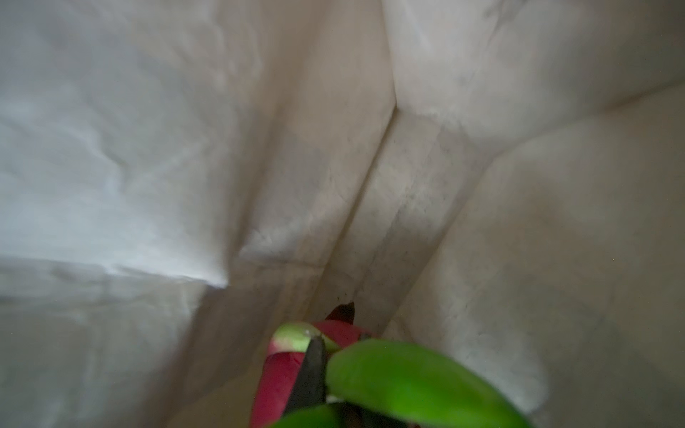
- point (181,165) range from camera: 6.3 cm
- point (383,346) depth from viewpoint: 7.7 cm
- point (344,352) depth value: 8.1 cm
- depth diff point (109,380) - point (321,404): 2.4 cm
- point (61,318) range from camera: 7.2 cm
